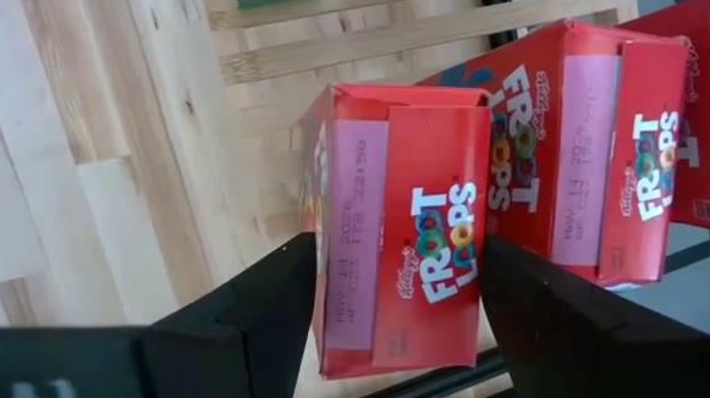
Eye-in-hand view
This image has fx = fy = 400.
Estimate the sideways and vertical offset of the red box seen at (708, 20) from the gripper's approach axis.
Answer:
8.8 centimetres right / 6.0 centimetres up
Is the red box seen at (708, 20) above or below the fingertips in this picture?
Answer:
above
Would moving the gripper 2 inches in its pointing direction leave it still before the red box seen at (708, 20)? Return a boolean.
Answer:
false
